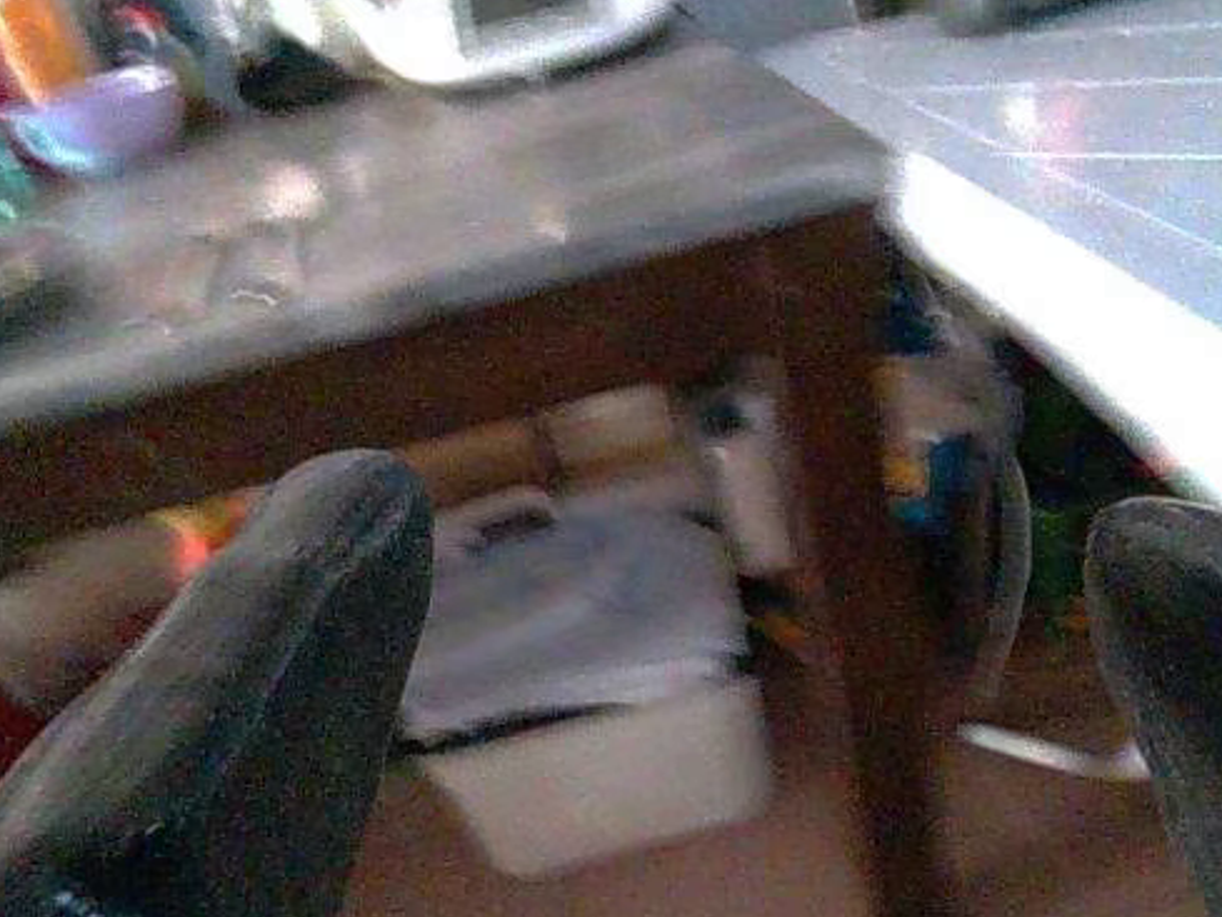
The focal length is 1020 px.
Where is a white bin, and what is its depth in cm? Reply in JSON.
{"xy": [596, 735], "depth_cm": 94.7}
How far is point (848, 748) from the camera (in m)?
0.701
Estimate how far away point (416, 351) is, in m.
0.485
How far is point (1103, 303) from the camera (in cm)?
33.3
